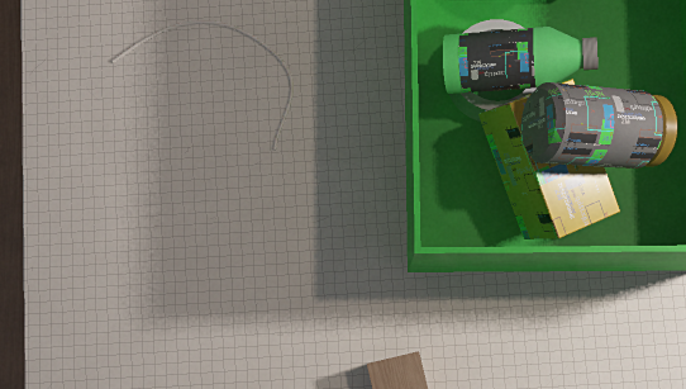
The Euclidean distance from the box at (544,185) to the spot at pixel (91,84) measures 0.495 m.
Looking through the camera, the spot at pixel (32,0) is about 1.052 m away.
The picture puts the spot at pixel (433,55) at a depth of 1.024 m.
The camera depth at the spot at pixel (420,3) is 1.035 m.
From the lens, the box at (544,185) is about 0.882 m away.
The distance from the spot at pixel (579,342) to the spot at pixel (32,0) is 0.691 m.
